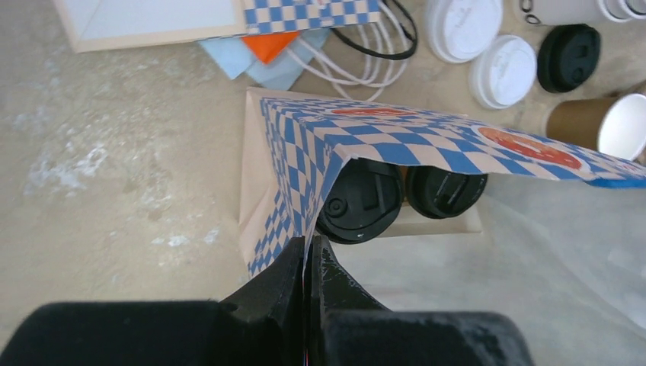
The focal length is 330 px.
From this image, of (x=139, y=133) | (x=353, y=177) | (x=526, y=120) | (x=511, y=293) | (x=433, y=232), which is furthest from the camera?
(x=526, y=120)

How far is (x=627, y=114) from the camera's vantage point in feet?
1.276

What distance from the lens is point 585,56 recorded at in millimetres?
426

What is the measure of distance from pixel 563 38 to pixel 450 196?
0.939 feet

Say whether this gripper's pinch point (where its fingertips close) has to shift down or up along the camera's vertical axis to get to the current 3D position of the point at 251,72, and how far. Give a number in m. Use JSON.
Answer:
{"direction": "up", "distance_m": 0.138}

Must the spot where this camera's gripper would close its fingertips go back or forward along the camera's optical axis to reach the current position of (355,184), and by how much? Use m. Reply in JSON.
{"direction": "forward", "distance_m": 0.113}

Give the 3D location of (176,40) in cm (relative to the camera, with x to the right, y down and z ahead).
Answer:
(-13.4, -12.9, 28.7)

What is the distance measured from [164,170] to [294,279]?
0.947ft

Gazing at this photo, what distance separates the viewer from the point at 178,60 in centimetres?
30.8

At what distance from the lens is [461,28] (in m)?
0.359

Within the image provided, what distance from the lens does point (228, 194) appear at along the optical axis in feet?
1.178

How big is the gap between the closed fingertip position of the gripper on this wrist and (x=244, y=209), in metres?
0.208

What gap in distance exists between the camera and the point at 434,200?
308 millimetres

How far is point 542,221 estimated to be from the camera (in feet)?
0.950

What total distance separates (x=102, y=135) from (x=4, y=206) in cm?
10.7

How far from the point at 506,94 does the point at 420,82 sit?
116 millimetres

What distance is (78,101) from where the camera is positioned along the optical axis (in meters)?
0.292

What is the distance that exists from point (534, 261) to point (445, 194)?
9.9cm

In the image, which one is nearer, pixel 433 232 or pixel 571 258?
pixel 571 258

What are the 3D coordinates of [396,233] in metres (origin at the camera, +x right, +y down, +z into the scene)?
(0.075, 0.052, 0.357)

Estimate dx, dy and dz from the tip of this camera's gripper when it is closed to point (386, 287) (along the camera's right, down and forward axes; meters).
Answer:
(0.060, 0.066, 0.143)

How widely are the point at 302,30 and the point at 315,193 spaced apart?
234 mm

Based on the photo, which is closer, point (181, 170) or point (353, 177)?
point (353, 177)

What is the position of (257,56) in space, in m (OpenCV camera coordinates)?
(-0.067, -0.123, 0.310)

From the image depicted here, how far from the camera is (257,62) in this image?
324 millimetres

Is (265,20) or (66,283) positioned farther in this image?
(66,283)

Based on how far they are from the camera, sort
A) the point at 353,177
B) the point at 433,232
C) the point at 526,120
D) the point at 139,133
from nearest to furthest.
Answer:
the point at 353,177 < the point at 139,133 < the point at 433,232 < the point at 526,120
